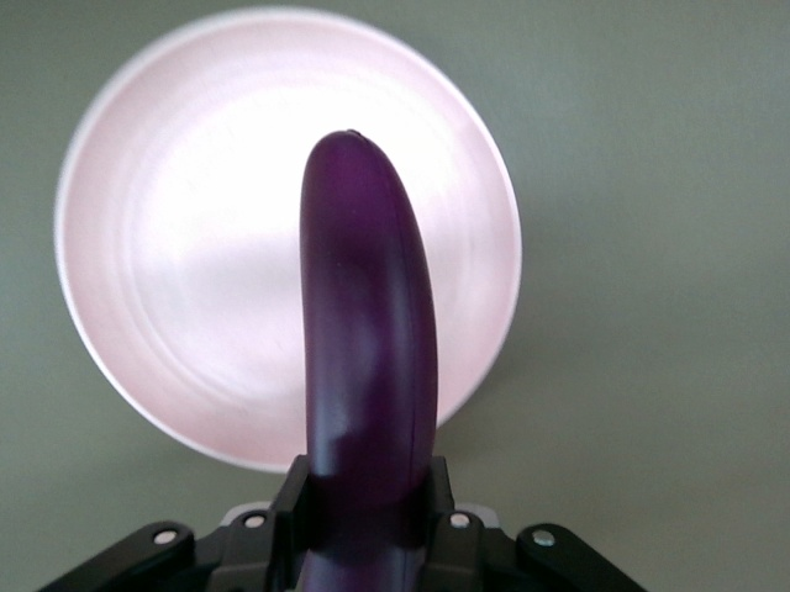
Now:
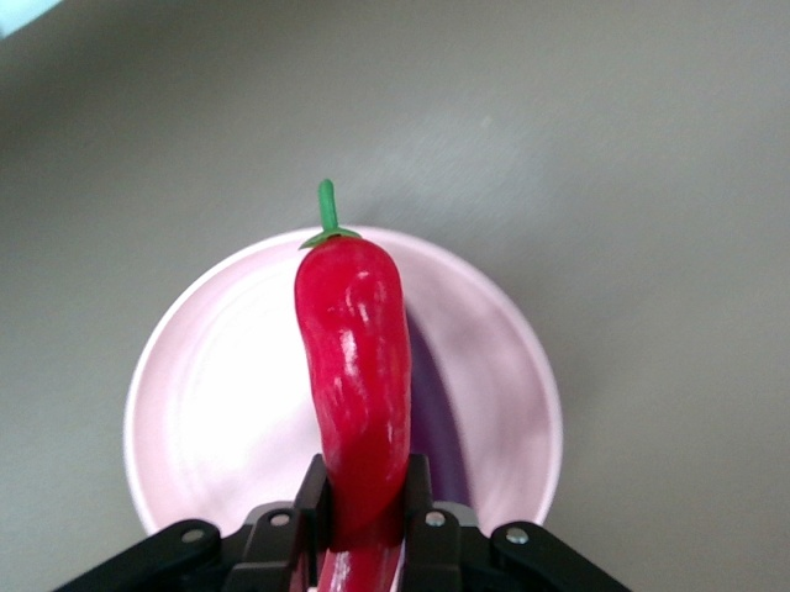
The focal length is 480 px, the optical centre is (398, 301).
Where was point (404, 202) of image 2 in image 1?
[433, 37]
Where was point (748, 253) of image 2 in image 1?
[742, 211]
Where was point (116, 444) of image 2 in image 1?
[50, 192]
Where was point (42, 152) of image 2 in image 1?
out of view
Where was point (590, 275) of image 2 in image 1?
[590, 180]
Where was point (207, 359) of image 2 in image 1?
[177, 129]
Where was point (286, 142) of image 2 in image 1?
out of view
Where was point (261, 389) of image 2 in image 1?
[224, 181]
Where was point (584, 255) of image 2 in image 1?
[591, 158]
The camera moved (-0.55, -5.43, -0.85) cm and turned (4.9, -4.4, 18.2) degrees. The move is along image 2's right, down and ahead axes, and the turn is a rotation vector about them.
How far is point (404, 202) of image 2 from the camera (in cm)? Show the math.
In image 1: (433, 37)
Lens distortion: small
With the camera's turn undone = (433, 37) rotated by (-4.9, 4.4, -18.2) degrees = (393, 84)
Disparity in y = 84 - 202 = -118 px
Pixels from centre = 84 - 301 = -217 px
Depth = (focal length * move down - pixels from centre * move ahead) / disparity = (480 * (-5.43) - (-217) * (-0.85)) / (-118) = (-2606.4 - 184.45) / (-118) = -2790.85 / (-118) = 23.7 cm
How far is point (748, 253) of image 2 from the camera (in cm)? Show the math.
In image 1: (742, 211)
Lens distortion: small
With the camera's turn undone = (742, 211) rotated by (-4.9, 4.4, -18.2) degrees = (750, 137)
Disparity in y = 137 - 253 = -116 px
Pixels from centre = 137 - 301 = -164 px
Depth = (focal length * move down - pixels from centre * move ahead) / disparity = (480 * (-5.43) - (-164) * (-0.85)) / (-116) = (-2606.4 - 139.4) / (-116) = -2745.8 / (-116) = 23.7 cm
